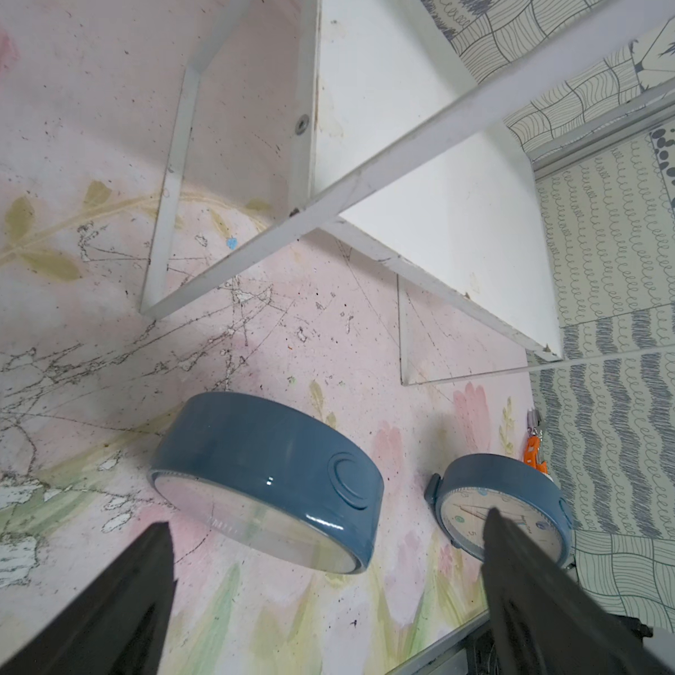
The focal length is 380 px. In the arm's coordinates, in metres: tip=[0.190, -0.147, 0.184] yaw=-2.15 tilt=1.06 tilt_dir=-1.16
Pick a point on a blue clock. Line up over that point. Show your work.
Blue clock: pixel (482, 484)
Going straight down, the gripper lands at: (113, 507)
Offset right in the picture ≈ 0.299 m
Offset up in the picture ≈ 0.008 m
Picture right, in the arm's axes = (cos(yaw), sin(yaw)) = (cos(-2.15), sin(-2.15)) = (-0.547, -0.837)
Picture up, in the arm's axes = (-sin(yaw), cos(yaw)) = (0.837, -0.547)
Move = offset right · picture right + offset up · picture up = 0.299 · (-0.547, -0.837) + 0.008 · (0.837, -0.547) = (-0.157, -0.255) m
Target = tip + move = (0.190, -0.147) + (-0.157, -0.255) = (0.033, -0.402) m
Distance to move = √((-0.157)² + (-0.255)²) = 0.299 m
Lined up to begin with (within 0.02 m)? 0.299 ≥ 0.02, so no
